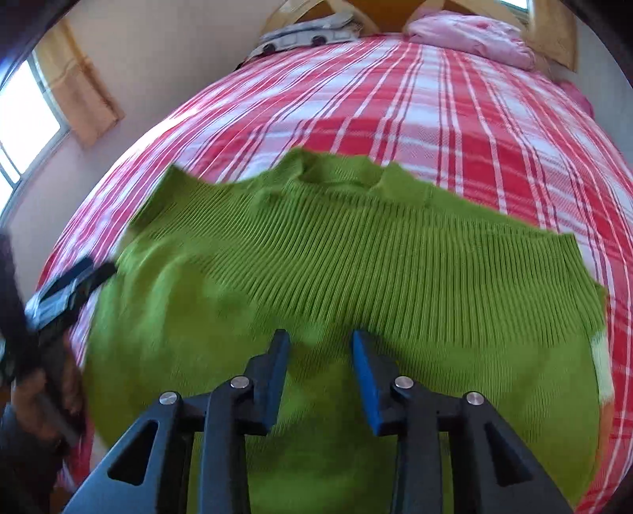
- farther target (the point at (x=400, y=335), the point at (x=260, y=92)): The point at (x=260, y=92).
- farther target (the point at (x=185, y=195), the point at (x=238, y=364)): The point at (x=185, y=195).
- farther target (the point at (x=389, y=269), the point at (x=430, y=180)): The point at (x=430, y=180).
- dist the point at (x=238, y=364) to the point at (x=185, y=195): 7 in.
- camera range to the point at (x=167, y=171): 8 in.
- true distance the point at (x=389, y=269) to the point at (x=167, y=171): 9 in.
